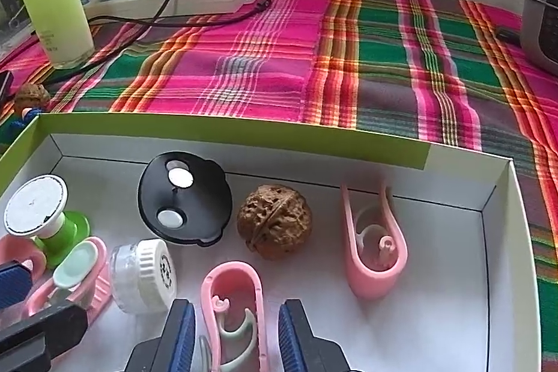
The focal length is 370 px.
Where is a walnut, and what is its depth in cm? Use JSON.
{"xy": [275, 220], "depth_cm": 13.2}
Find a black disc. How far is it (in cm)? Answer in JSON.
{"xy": [185, 199], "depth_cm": 15.4}
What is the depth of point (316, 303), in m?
0.135
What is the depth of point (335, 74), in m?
0.220
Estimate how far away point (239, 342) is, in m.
0.119
